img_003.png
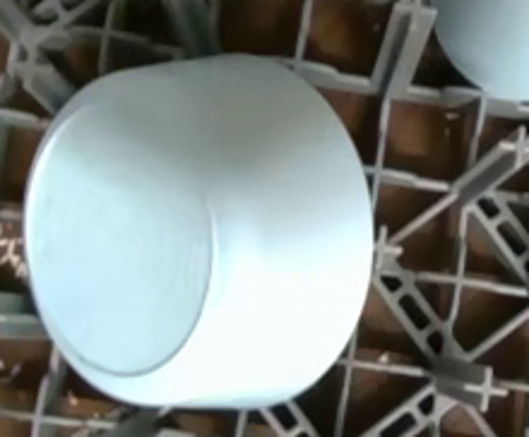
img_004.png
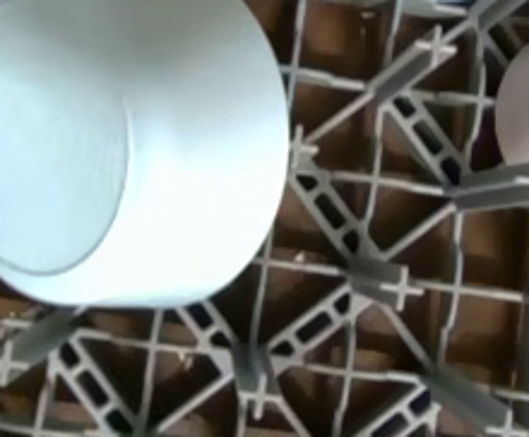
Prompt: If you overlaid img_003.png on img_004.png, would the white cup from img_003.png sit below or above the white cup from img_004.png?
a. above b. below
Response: b

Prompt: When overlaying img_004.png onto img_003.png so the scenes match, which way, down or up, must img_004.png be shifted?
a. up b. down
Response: b

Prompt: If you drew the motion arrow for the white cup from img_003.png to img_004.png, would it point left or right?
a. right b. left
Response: b

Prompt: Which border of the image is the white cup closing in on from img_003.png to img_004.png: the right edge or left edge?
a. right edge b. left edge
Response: b

